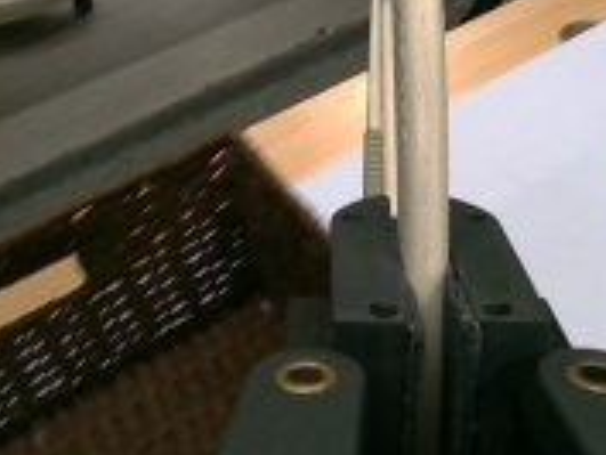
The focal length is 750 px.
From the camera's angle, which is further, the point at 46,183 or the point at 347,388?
the point at 46,183

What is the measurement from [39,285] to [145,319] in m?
0.11

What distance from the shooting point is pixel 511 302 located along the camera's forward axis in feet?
0.27

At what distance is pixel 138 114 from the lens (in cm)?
158.2

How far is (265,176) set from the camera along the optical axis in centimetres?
33.8

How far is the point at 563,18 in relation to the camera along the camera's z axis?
650 mm

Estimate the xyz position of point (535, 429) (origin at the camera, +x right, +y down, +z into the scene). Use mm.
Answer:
(23, 20, 72)

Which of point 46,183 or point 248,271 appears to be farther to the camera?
point 46,183

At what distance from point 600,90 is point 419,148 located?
51.4cm

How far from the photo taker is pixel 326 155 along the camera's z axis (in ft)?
1.80

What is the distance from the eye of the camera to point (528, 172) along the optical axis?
0.49 m

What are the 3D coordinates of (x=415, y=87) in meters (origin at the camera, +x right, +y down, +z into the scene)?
(0.013, -0.016, 0.085)

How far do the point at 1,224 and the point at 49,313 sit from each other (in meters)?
1.12

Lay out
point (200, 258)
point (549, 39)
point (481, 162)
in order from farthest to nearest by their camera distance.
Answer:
point (549, 39)
point (481, 162)
point (200, 258)

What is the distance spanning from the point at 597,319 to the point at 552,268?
1.63 inches

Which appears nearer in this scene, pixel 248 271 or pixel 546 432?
pixel 546 432

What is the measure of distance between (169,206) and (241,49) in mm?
1402

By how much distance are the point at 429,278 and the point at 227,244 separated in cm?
31.9

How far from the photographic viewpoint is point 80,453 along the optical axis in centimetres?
37.5

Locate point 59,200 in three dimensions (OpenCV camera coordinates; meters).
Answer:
(-0.458, -0.052, 1.422)

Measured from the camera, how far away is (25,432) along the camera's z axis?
1.268 feet

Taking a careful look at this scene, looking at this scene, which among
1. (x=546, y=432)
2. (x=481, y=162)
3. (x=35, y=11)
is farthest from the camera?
(x=35, y=11)

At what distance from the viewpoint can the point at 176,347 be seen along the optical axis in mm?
414
